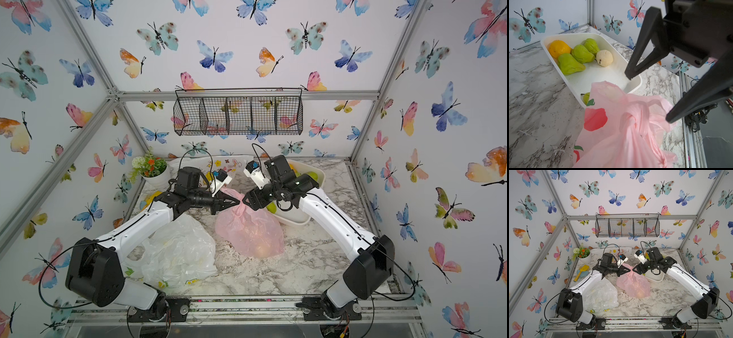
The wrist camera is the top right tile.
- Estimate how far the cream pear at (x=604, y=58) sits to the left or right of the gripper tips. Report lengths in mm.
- left 119 millimetres
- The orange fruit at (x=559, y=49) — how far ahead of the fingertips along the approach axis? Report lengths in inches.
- 11.8 inches
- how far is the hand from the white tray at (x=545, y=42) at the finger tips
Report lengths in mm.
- 434 millimetres
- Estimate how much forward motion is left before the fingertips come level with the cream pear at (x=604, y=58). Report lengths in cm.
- 34.7 centimetres
